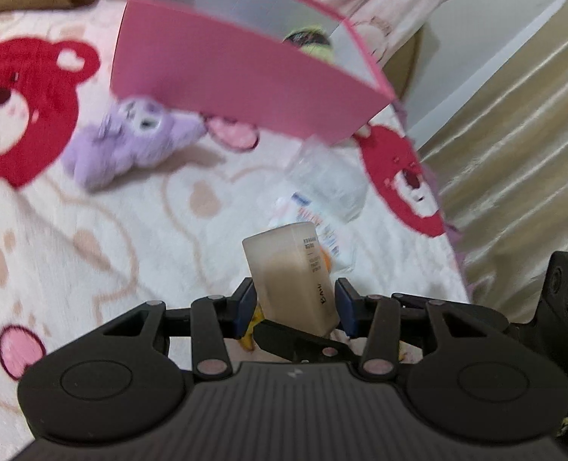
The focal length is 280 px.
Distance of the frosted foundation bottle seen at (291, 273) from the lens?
about 6 inches
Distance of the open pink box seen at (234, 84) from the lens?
about 9 inches
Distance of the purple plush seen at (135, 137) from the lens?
about 7 inches
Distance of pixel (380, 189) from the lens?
about 15 inches
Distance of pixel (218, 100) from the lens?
about 10 inches
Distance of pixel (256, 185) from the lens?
about 11 inches
